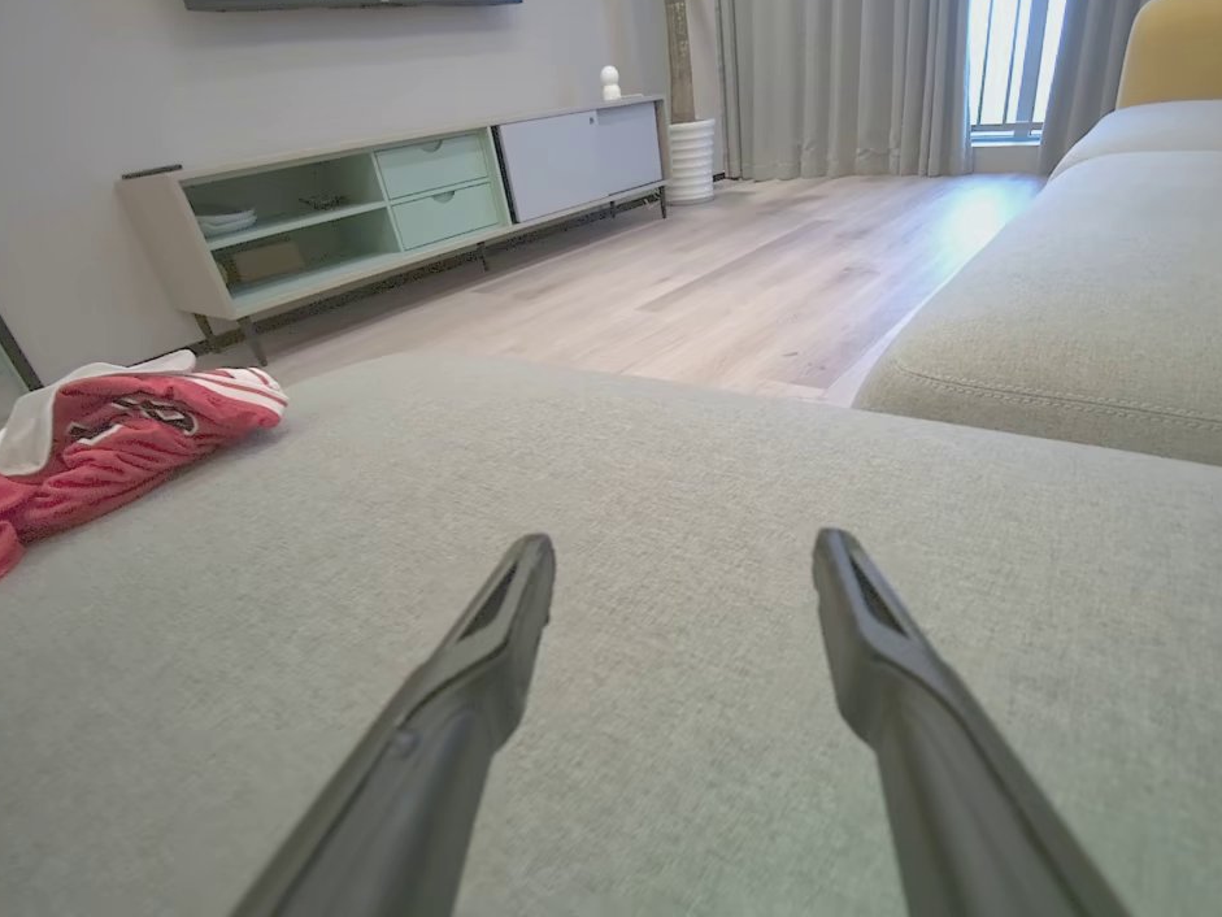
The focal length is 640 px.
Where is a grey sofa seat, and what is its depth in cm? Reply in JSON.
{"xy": [1218, 629], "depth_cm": 19.2}
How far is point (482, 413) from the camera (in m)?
0.408
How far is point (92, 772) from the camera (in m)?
0.206
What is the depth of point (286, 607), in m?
0.258
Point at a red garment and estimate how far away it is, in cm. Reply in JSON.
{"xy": [138, 425], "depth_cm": 36.4}
